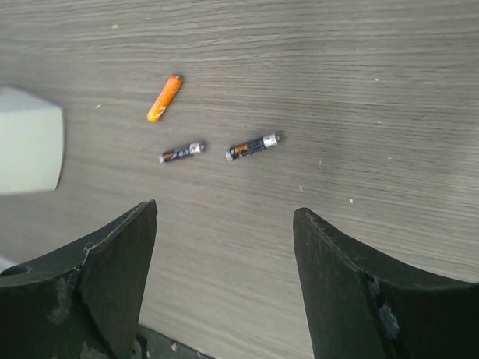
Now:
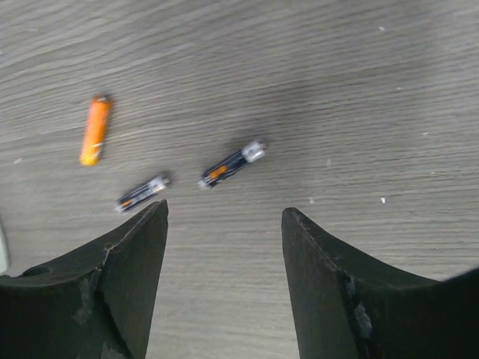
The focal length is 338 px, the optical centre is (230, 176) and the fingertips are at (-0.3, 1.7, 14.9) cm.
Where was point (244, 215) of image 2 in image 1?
[249, 188]
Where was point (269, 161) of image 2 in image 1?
[279, 152]
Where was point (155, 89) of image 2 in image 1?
[215, 80]
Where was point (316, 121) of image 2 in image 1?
[318, 131]
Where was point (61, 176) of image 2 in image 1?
[126, 125]
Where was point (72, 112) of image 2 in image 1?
[151, 81]
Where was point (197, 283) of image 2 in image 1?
[198, 235]
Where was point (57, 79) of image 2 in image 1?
[150, 55]
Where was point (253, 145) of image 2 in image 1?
[271, 135]
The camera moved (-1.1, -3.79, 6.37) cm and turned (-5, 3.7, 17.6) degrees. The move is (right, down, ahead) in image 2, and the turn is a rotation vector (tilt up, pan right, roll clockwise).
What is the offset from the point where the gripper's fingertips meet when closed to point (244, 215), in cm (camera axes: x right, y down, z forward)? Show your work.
Same point in image 1: (249, 188)
Lens distortion: small
Without the rotation = (249, 188) rotated by (5, -3.7, -17.6) degrees = (226, 156)
Disparity in y = 156 − 215 = -59 px
Pixels from centre = 156 − 176 = -20 px
Depth = (focal length × move down − pixels from centre × move ahead) ÷ disparity = (338 × (-3.79) − (-20) × 6.37) ÷ (-59) = (-1281.02 − (-127.4)) ÷ (-59) = -1153.62 ÷ (-59) = 19.6 cm
Right of the camera = (x − centre x) × depth ÷ focal length = (244 − 230) × 19.6 ÷ 338 = 0.8 cm
Down from the camera = (y − centre y) × depth ÷ focal length = (215 − 176) × 19.6 ÷ 338 = 2.3 cm
From the fingertips = (right, down, depth) − fingertips = (0.8, 2.3, 19.6) − (-0.3, 1.7, 14.9) = (1.1, 0.6, 4.7) cm
Is that point where the fingertips would close? no
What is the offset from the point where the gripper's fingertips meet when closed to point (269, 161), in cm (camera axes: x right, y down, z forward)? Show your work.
Same point in image 1: (279, 152)
Lens distortion: small
Without the rotation = (279, 152) rotated by (5, -3.7, -17.6) degrees = (244, 112)
Disparity in y = 112 − 161 = -49 px
Pixels from centre = 112 − 176 = -64 px
Depth = (focal length × move down − pixels from centre × move ahead) ÷ disparity = (338 × (-3.79) − (-64) × 6.37) ÷ (-49) = (-1281.02 − (-407.68)) ÷ (-49) = -873.34 ÷ (-49) = 17.8 cm
Right of the camera = (x − centre x) × depth ÷ focal length = (269 − 230) × 17.8 ÷ 338 = 2.1 cm
Down from the camera = (y − centre y) × depth ÷ focal length = (161 − 176) × 17.8 ÷ 338 = -0.8 cm
From the fingertips = (right, down, depth) − fingertips = (2.1, -0.8, 17.8) − (-0.3, 1.7, 14.9) = (2.4, -2.5, 2.9) cm
Is that point where the fingertips would close? no
